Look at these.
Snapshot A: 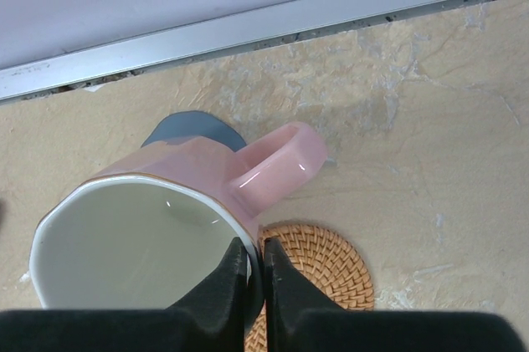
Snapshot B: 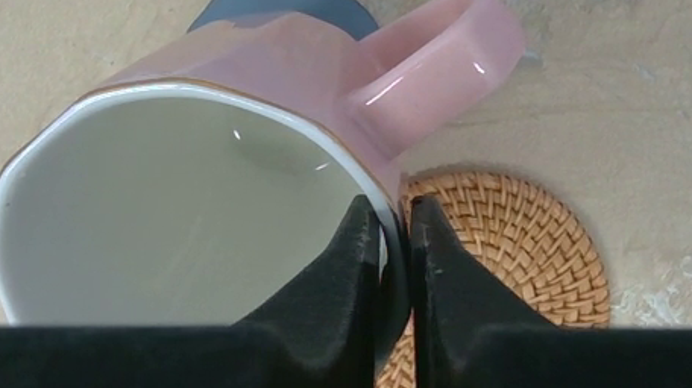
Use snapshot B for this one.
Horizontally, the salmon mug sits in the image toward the left.
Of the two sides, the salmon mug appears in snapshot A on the left.
